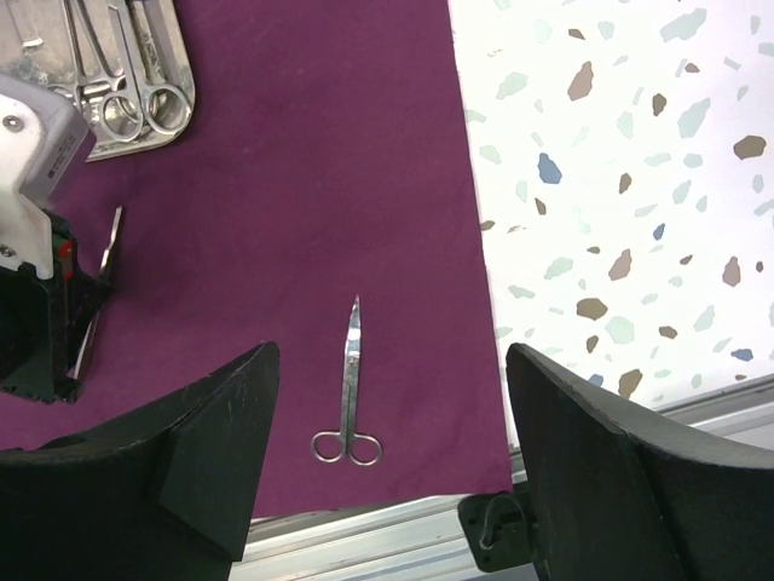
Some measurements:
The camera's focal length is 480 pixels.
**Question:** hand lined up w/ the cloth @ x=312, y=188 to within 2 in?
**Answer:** no

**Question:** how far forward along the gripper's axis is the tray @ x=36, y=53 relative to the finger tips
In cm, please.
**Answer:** approx. 21.3 cm

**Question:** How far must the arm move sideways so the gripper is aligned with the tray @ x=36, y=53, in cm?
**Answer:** left: 21.6 cm

